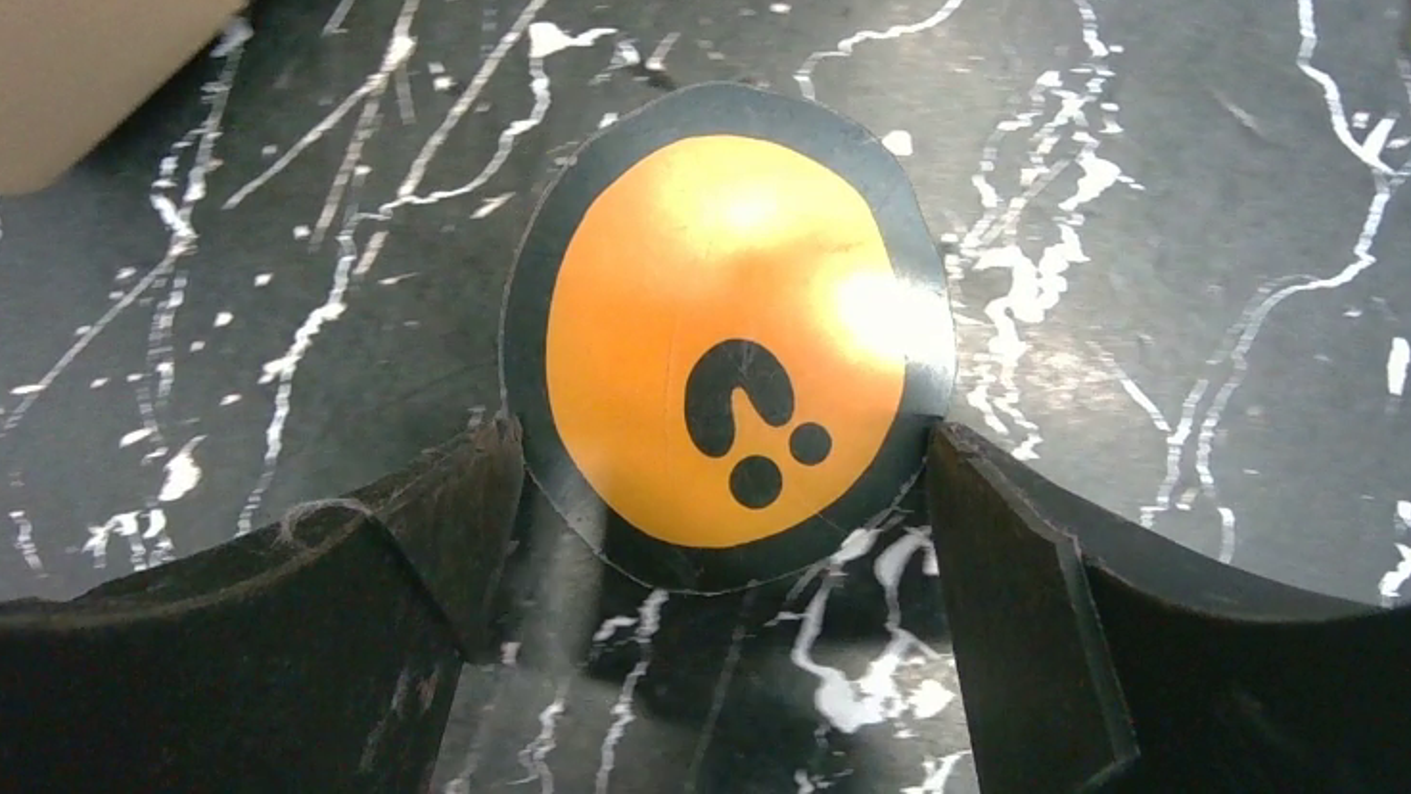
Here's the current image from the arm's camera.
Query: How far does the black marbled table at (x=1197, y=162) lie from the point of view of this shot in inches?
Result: 6.0 in
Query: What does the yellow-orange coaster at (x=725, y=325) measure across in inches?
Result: 3.2 in
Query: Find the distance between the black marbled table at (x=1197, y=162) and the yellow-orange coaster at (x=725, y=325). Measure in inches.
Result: 3.6 in
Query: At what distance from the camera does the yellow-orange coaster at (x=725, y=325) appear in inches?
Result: 5.8 in
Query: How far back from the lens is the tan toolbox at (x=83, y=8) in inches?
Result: 4.5 in
